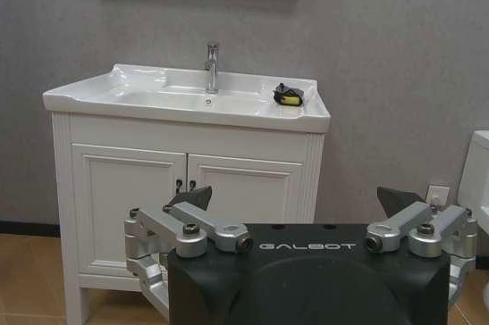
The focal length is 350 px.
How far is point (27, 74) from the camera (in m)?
1.262
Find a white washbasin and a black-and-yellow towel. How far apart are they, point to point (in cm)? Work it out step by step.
White washbasin: at (86, 97), depth ≈ 91.7 cm
Black-and-yellow towel: at (289, 95), depth ≈ 109.8 cm
Offset in the image plane ≈ 54.1 cm
Depth offset = 109.8 - 91.7 = 18.1 cm
Distance = √(offset in the image plane² + depth offset²) = √(54.1² + 18.1²) = 57.0 cm
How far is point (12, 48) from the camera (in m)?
1.240
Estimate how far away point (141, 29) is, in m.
1.219
